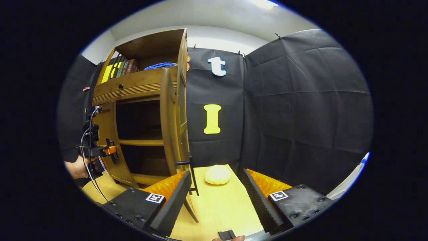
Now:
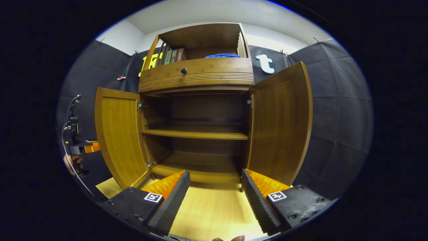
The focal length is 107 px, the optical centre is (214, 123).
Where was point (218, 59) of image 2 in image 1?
[149, 71]
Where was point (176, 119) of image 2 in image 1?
[128, 128]
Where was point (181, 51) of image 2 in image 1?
[132, 61]
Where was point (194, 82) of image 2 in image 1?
[128, 96]
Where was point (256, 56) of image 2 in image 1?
[209, 59]
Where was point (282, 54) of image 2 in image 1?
[239, 55]
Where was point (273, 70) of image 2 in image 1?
[224, 72]
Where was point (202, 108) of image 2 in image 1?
[148, 116]
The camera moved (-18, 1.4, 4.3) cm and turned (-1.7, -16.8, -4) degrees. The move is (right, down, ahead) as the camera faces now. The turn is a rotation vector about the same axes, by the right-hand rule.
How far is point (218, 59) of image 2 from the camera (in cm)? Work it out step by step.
Same point in image 1: (149, 71)
Lens distortion: too large to triangulate
Depth ≈ 38.3 cm
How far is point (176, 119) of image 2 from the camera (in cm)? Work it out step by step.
Same point in image 1: (128, 128)
Lens distortion: too large to triangulate
Depth ≈ 77.7 cm
